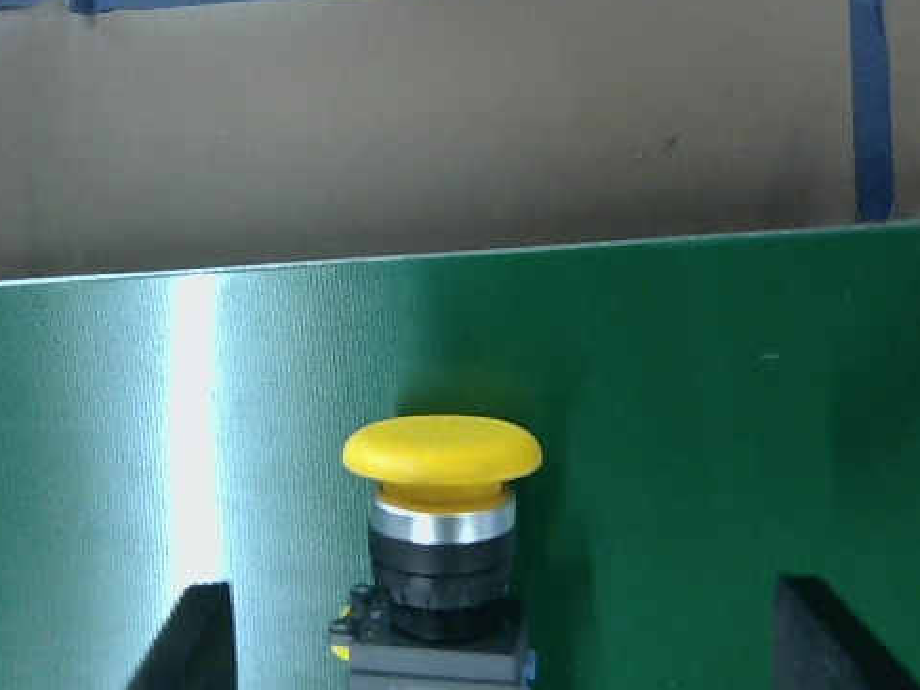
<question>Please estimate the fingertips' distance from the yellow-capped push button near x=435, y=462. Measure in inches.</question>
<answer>1.2in</answer>
